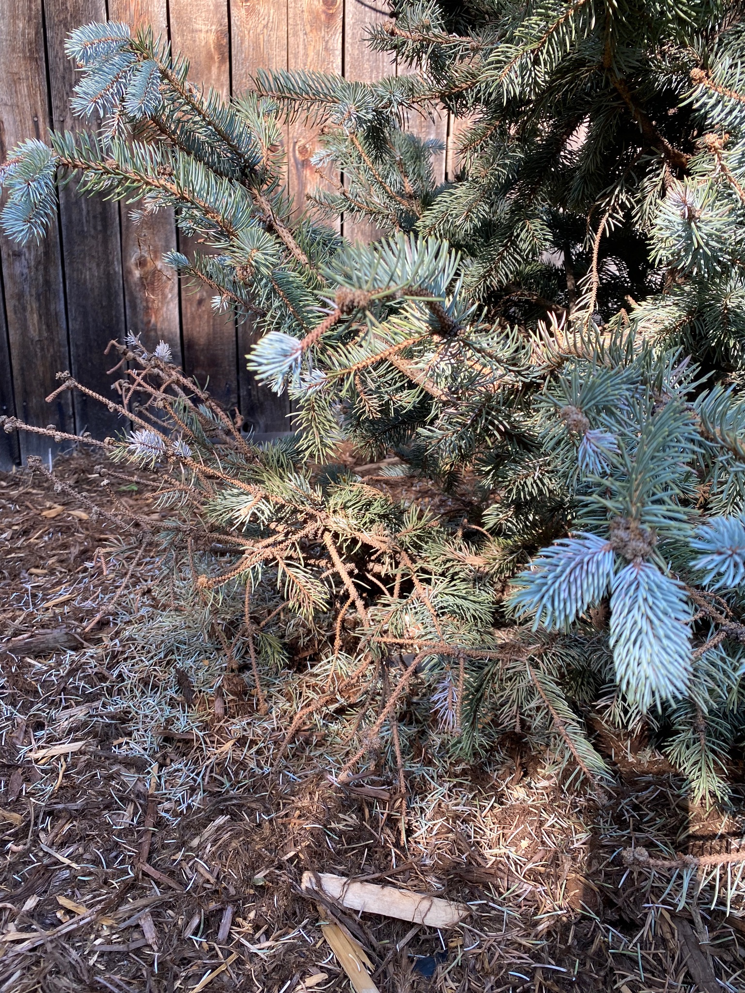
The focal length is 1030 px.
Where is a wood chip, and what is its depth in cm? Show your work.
Location: (388, 900)
Edge pixels: (302, 882), (463, 918)
Span in the image = sqrt((463 - 302)**2 + (918 - 882)**2) = 165 px
Real span ~ 13.0 cm
Depth = focal length * real span / span in the image = 1030 * 13.0 / 165 = 81.2 cm
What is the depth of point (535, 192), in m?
0.91
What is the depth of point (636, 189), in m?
0.87
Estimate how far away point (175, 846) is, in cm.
85.8
